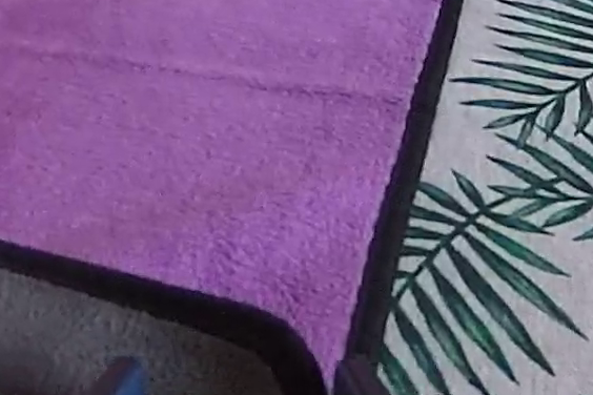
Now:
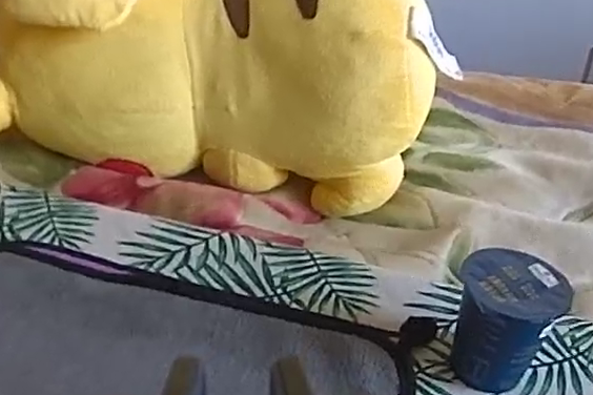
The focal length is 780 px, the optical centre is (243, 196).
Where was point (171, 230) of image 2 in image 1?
out of view
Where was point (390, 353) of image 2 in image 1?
out of view
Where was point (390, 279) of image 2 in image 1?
out of view
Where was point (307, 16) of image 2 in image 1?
out of view
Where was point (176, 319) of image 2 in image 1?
out of view
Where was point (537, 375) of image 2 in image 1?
out of view
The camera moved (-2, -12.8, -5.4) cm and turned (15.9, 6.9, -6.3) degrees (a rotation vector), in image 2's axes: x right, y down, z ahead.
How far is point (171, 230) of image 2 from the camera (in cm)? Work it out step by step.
Same point in image 1: out of view, so can't triangulate
Estimated depth ≈ 54.3 cm
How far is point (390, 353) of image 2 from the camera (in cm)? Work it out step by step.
Same point in image 1: out of view, so can't triangulate
Estimated depth ≈ 43.5 cm
